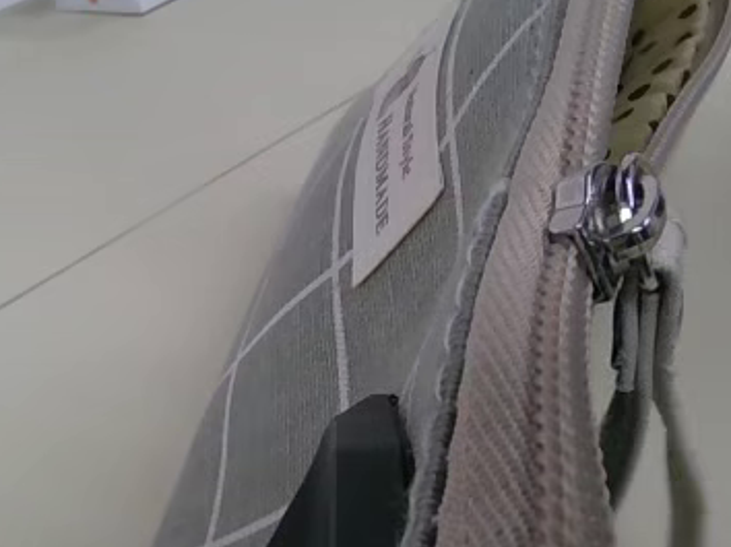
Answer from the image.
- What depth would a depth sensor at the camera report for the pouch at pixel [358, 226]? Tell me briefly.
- Looks like 14.2 cm.
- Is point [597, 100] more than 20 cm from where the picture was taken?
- No
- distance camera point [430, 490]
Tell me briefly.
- About 6.4 cm.
